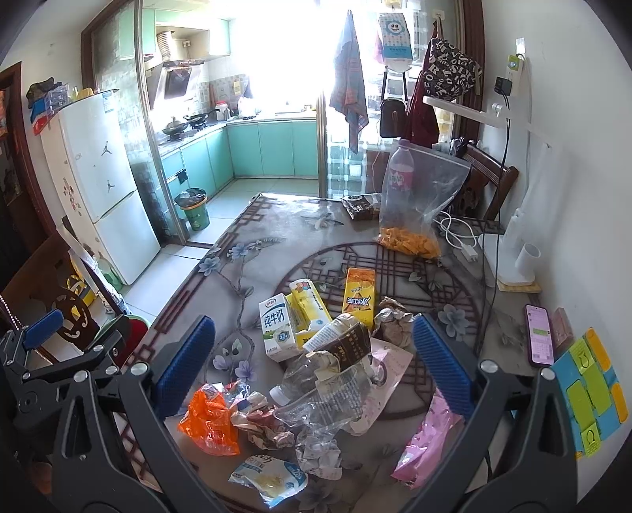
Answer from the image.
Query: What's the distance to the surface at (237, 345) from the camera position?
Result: 39.7 cm.
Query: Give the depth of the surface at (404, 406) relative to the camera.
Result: 29.6 cm.
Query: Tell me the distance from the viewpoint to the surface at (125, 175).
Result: 132.8 cm.
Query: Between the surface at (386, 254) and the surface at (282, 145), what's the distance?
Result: 243.3 cm.
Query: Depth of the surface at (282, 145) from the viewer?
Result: 262.2 cm.
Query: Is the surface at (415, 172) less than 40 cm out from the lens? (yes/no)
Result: No.
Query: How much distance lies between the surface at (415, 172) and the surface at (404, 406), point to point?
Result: 50.1 cm.
